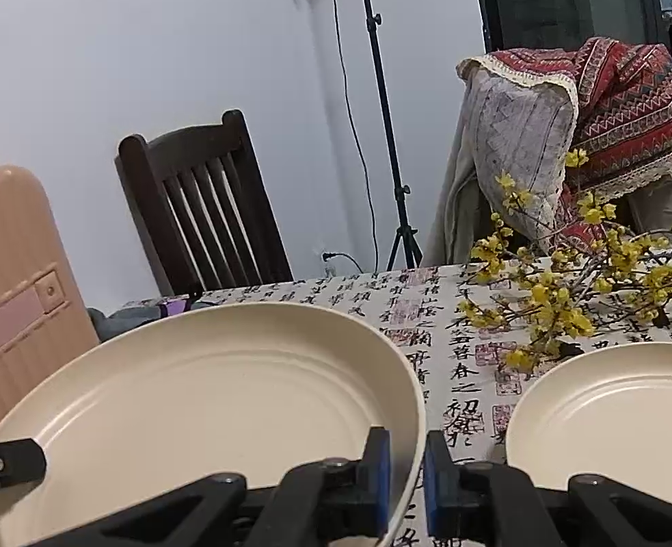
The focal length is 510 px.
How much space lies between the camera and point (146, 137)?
32.11 inches

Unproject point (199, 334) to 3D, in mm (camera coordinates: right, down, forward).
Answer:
(-64, 27, 231)

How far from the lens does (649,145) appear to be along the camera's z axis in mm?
847

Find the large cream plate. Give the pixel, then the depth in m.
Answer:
[197,409], 0.207 m

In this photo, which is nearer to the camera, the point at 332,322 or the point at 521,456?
the point at 332,322

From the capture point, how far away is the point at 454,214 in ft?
3.73

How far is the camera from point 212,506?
0.240ft

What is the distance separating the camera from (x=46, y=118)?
0.59 m

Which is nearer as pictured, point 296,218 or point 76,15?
point 76,15

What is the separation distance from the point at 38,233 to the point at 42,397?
23.2 centimetres

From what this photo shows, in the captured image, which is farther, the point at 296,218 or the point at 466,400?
the point at 296,218

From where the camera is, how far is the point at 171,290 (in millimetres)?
848

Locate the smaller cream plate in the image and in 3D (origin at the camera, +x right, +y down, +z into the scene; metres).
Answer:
(669, 436), at (0.201, 0.097, 0.248)

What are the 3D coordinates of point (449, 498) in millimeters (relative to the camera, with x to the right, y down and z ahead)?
(20, 40, 83)

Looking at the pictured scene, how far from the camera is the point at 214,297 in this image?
0.65 metres

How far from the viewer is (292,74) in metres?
1.50

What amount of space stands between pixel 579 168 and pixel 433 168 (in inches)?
31.22

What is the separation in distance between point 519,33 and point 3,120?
68.11 inches

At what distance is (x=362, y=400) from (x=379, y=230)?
5.268ft
